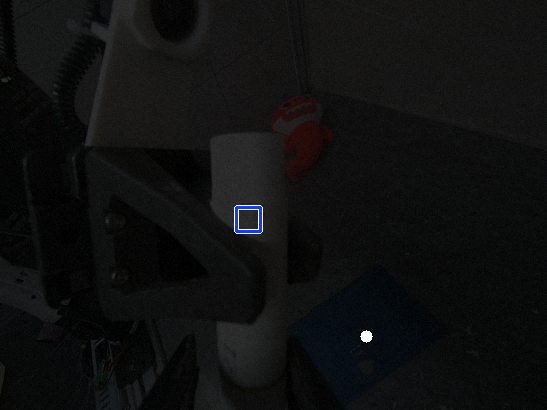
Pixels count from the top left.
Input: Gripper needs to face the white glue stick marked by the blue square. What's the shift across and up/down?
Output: 0 cm to the right / 5 cm up
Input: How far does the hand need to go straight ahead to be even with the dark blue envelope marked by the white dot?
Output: around 16 cm
